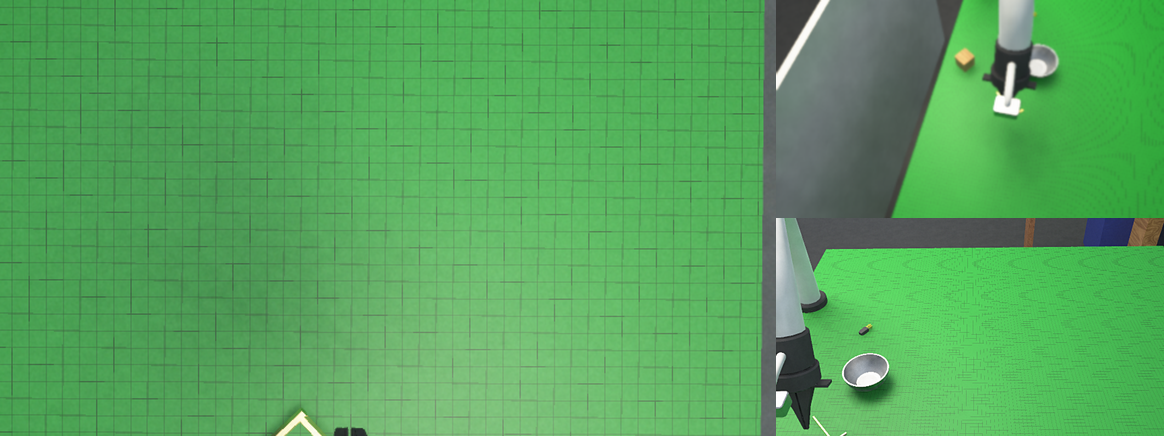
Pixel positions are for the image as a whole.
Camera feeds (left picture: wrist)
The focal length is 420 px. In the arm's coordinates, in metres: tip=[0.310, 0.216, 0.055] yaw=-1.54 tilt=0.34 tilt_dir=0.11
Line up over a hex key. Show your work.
Hex key: pixel (289, 427)
Spot straight below the gripper: (342, 354)
Gap right in the image ≈ -0.024 m
Gap up in the image ≈ -0.034 m
Image right, in the arm's axes = (cos(yaw), sin(yaw)) = (cos(-1.54), sin(-1.54)) = (0.031, -1.000)
Image up, in the arm's axes = (-sin(yaw), cos(yaw)) = (1.000, 0.031)
Move = gap right × image right + gap up × image up = -0.024 × (0.031, -1.000) + (-0.034) × (1.000, 0.031) = (-0.035, 0.023) m
Goal = tip + move = (0.310, 0.216) + (-0.035, 0.023) = (0.275, 0.239) m
Length of the move = √((-0.035)² + 0.023²) = 0.042 m
Already lined up (within 0.02 m)? 0.042 ≥ 0.02, so no
